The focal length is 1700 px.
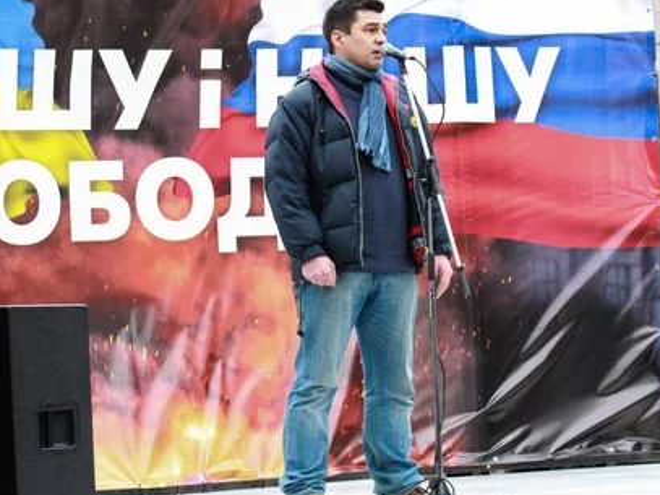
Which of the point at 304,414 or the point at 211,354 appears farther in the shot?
the point at 211,354

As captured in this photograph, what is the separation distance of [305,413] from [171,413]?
2215 mm

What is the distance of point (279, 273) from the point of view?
8.27 meters

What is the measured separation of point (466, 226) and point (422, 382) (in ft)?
2.62

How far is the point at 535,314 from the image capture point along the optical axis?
27.7 feet

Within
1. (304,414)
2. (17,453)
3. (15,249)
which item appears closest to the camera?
(17,453)

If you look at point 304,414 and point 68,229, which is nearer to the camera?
point 304,414

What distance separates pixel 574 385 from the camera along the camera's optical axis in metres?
8.49

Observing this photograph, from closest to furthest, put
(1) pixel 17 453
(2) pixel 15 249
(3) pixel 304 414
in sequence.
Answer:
(1) pixel 17 453 → (3) pixel 304 414 → (2) pixel 15 249

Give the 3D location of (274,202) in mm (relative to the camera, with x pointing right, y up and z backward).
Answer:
(-196, 161, -6039)

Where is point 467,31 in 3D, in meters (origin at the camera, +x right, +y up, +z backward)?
(0.69, 1.08, -8.48)

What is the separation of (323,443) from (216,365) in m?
2.22

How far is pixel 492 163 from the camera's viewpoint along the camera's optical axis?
8445mm

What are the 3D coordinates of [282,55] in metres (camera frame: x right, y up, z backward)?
(-0.23, 0.94, -8.35)

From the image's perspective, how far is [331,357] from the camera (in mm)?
6088

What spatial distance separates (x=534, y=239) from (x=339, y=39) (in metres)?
2.52

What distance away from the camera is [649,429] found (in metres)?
8.60

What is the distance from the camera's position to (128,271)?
814 cm

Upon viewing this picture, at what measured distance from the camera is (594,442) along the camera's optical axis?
27.9ft

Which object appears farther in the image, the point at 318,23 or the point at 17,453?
the point at 318,23

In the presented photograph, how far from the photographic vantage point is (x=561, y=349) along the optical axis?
27.7 ft

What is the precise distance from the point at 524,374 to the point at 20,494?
12.5ft

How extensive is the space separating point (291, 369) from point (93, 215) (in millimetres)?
1204
